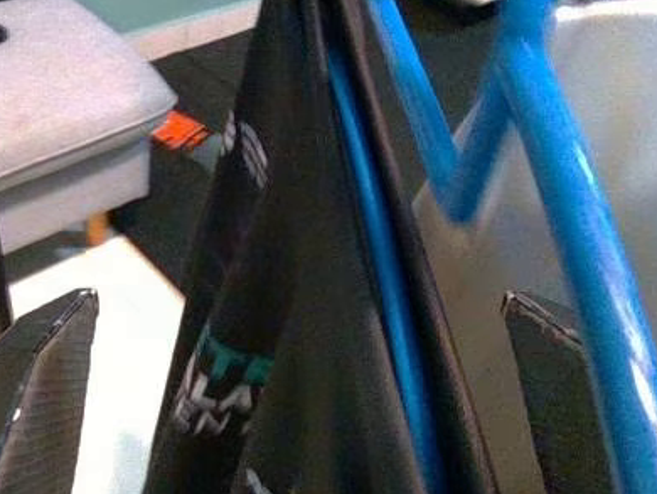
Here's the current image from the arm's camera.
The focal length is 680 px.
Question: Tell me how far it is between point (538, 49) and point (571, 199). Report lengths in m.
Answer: 0.033 meters.

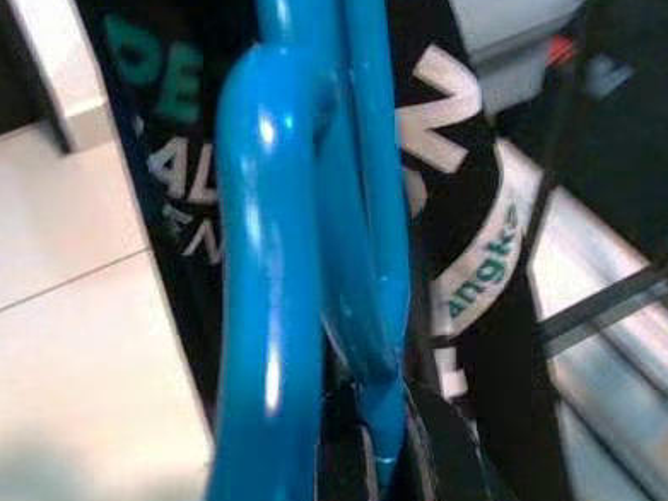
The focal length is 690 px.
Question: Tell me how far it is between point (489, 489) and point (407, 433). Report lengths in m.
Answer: 0.011 meters.

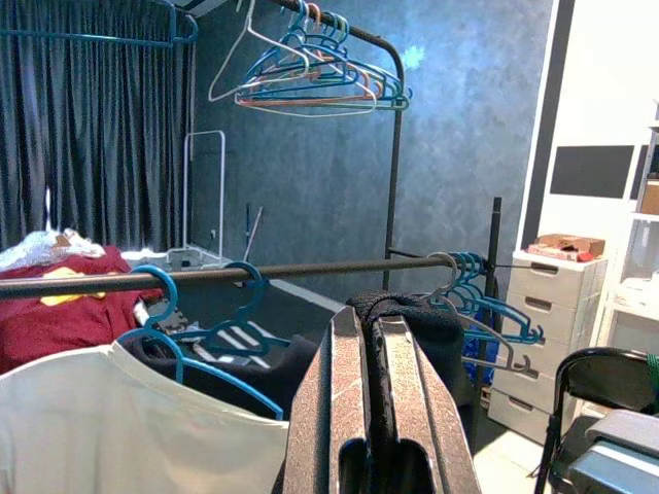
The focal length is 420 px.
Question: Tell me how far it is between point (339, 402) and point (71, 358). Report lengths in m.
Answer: 0.389 meters.

